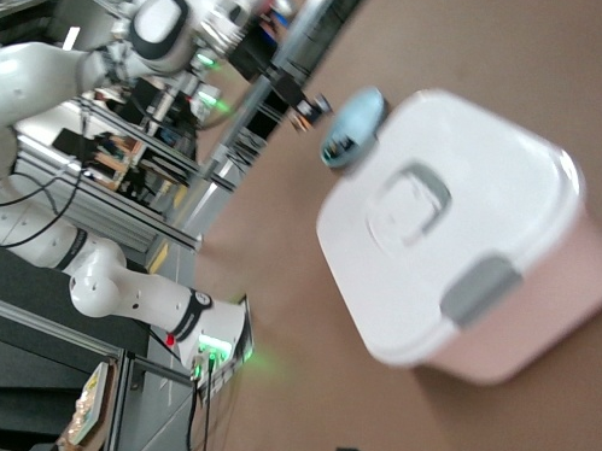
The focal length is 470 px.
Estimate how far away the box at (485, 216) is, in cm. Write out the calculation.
Real span ≈ 24.2 cm
Edges: (352, 319), (568, 154)
Span in the image = √((568 − 352)² + (319 − 154)²) = 272 px
Distance = focal length × real span / span in the image = 470 × 24.2 / 272 = 41.8 cm
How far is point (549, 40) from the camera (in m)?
0.65
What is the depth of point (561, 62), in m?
0.62
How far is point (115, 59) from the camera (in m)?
0.73
